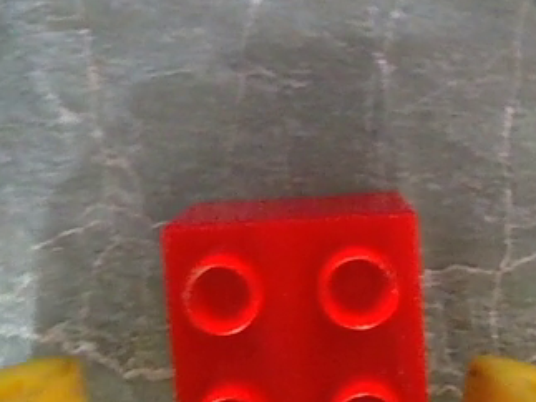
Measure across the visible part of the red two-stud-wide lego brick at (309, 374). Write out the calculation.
True span: about 3.1 cm
Edge pixels: (174, 381), (426, 369)
Span in pixels = sqrt((426 - 174)^2 + (381 - 369)^2) = 252 px
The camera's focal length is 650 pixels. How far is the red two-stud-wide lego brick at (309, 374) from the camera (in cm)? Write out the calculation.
Depth = focal length * true span / span in pixels = 650 * 3.1 / 252 = 8.0 cm
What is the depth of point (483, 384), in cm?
8.6
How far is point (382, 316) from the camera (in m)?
0.075
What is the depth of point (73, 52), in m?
0.099
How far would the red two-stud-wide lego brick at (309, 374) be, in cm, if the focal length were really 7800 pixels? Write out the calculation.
Depth = focal length * true span / span in pixels = 7800 * 3.1 / 252 = 96.0 cm
